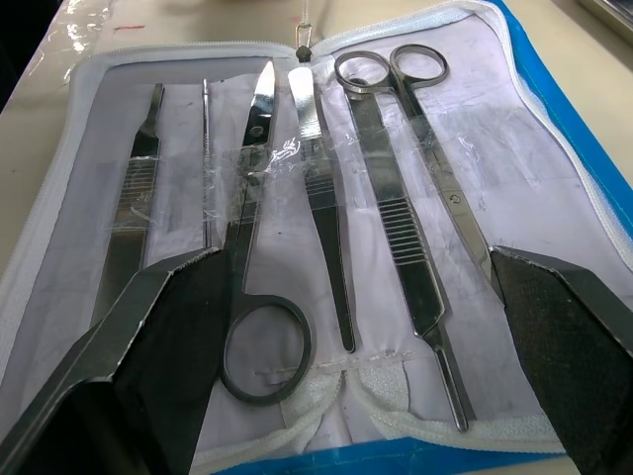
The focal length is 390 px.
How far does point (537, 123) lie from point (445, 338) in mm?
80

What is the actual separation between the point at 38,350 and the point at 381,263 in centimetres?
8.4

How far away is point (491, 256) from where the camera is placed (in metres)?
0.101

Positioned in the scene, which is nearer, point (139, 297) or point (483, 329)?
point (139, 297)

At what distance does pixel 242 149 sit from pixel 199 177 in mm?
17

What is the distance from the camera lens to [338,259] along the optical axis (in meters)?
0.103

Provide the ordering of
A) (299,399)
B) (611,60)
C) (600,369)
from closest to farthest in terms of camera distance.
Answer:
(600,369) → (299,399) → (611,60)

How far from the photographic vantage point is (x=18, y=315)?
0.303 feet

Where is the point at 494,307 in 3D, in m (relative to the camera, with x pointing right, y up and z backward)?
(0.043, -0.018, -0.094)

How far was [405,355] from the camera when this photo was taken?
0.292ft

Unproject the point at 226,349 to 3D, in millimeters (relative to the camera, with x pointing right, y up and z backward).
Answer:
(-21, -27, -90)

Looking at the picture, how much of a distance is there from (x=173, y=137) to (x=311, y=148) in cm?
4.7

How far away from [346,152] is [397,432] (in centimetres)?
8.0

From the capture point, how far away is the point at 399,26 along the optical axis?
0.526 ft

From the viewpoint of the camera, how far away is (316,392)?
0.086m

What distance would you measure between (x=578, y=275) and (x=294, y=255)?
0.064 metres

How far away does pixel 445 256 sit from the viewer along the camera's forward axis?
101mm

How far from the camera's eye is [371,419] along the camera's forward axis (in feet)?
0.269

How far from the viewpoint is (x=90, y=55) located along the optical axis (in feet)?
0.540

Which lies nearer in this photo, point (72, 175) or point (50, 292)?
point (50, 292)

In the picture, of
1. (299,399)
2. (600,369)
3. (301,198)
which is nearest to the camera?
(600,369)

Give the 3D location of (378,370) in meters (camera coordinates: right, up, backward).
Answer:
(0.014, -0.031, -0.087)

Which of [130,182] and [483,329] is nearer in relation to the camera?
[483,329]
